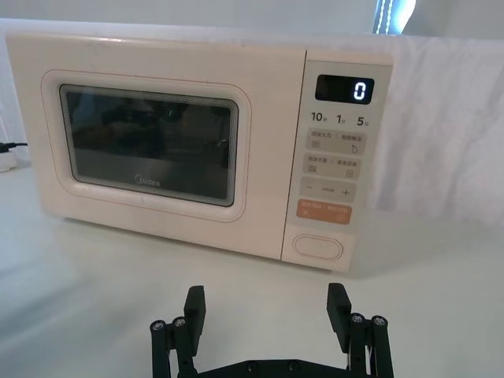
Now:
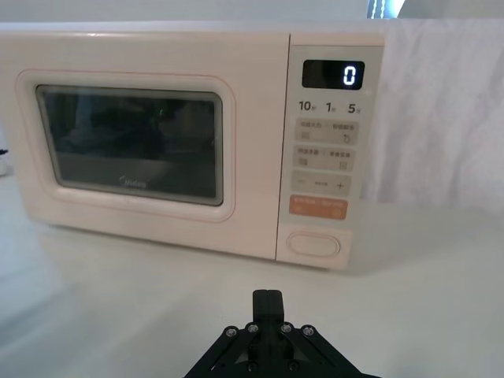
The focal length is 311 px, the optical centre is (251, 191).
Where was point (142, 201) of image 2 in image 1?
[156, 199]
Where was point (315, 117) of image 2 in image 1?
[326, 128]
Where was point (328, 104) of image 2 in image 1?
[339, 116]
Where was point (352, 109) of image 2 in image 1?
[360, 122]
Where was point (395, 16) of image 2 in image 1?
[400, 31]
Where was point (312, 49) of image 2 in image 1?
[326, 65]
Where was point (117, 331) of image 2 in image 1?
[132, 321]
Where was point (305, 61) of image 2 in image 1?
[319, 76]
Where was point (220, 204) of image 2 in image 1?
[231, 205]
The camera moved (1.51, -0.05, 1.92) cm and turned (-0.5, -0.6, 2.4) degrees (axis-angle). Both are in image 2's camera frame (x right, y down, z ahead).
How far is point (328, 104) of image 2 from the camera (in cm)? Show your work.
In image 1: (339, 116)
Lens distortion: small
Corrected for the turn = (339, 116) rotated by (0.5, 0.6, -2.4) degrees = (339, 109)
Shift in x = 339 - 328 = 11 px
Pixels from centre = 339 - 251 = 88 px
Depth = (focal length * move right - pixels from centre * move ahead) / shift = (311 * 1.51 - 88 * 1.92) / 11 = (469.61 - 168.96) / 11 = 300.65 / 11 = 27.3 cm
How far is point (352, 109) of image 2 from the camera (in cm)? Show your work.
In image 1: (360, 122)
Lens distortion: small
Corrected for the turn = (360, 122) rotated by (0.5, 0.6, -2.4) degrees = (361, 114)
Shift in x = 361 - 352 = 9 px, too small to triangulate
Depth by eye ~ 27.6 cm
